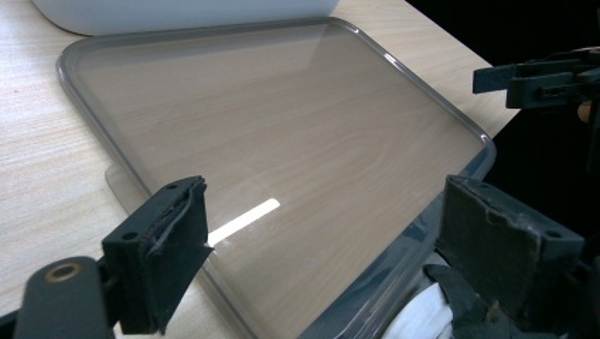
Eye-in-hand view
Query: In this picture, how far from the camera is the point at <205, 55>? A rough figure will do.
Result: 0.24 m
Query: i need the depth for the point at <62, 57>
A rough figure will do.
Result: 0.18 m
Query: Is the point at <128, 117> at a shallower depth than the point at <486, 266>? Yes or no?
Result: No
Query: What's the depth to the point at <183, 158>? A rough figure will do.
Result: 0.17 m
